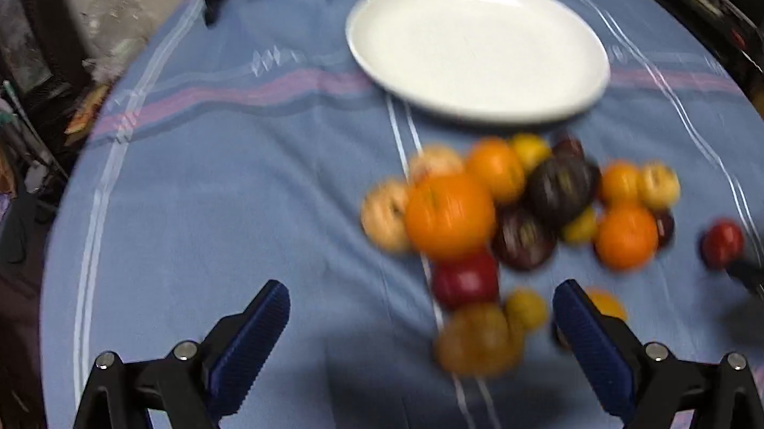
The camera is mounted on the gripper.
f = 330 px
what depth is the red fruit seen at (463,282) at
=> 16 cm
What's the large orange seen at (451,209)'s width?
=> 4 cm
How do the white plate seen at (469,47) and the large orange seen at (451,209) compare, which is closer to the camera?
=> the large orange
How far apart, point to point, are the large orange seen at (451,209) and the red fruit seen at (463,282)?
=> 4 cm
